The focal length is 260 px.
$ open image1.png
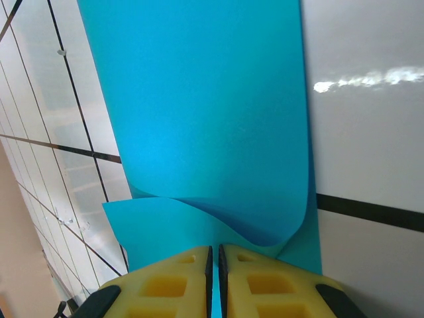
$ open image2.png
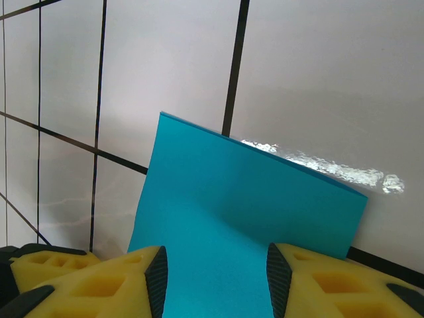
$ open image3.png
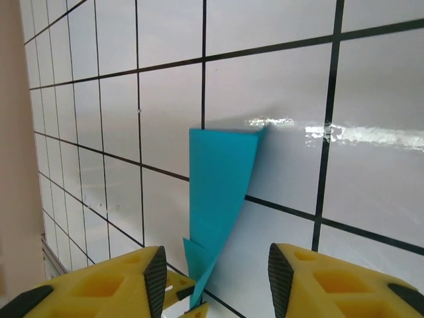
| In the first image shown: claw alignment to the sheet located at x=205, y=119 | 0.1 inches to the left, 1.9 inches up |
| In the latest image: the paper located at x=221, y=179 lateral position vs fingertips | 0.2 inches to the right |
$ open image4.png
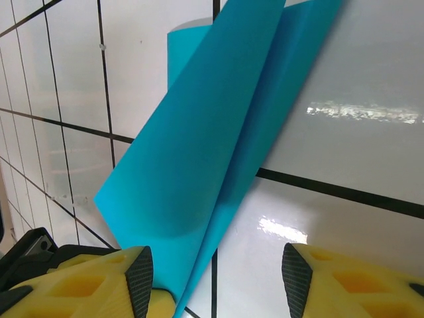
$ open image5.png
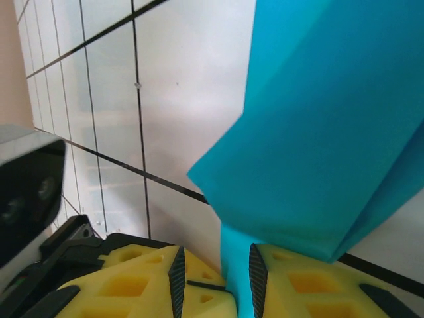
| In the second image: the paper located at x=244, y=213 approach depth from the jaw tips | 0.5 inches |
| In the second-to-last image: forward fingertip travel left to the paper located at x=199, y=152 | 0.7 inches |
